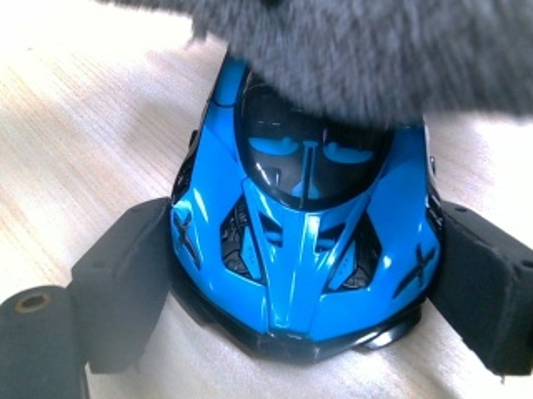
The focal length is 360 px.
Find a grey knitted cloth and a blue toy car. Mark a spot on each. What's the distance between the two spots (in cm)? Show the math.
Grey knitted cloth: pixel (375, 62), depth: about 8.6 cm
Blue toy car: pixel (307, 220), depth: about 8.6 cm
Offset in the image plane: about 4.1 cm
Depth offset = 8.6 - 8.6 = 0.0 cm
Distance = sqrt(offset in the image plane^2 + depth offset^2) = sqrt(4.1^2 + 0.0^2) = 4.1 cm
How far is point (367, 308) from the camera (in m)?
0.080
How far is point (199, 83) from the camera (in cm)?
14.5
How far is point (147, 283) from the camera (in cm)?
7.3
